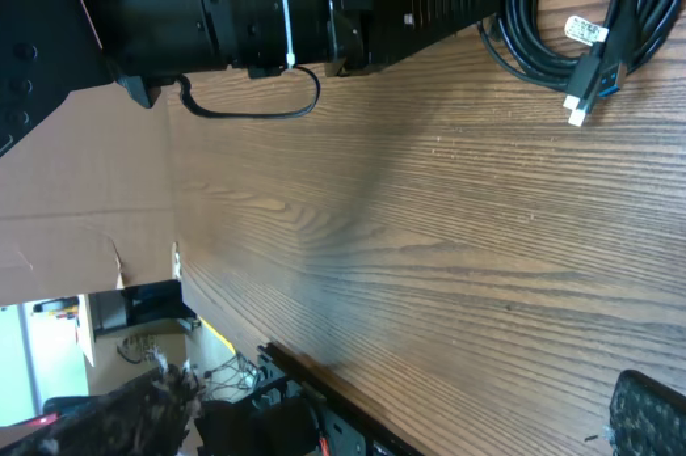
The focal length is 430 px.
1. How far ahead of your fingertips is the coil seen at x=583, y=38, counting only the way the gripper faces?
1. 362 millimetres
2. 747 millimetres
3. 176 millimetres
3. 176 millimetres
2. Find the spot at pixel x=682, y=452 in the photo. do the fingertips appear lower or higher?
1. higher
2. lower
1. higher
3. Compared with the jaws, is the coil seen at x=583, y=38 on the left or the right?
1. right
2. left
1. right
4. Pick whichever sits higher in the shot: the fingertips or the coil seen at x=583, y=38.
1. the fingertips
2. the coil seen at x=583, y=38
2. the coil seen at x=583, y=38
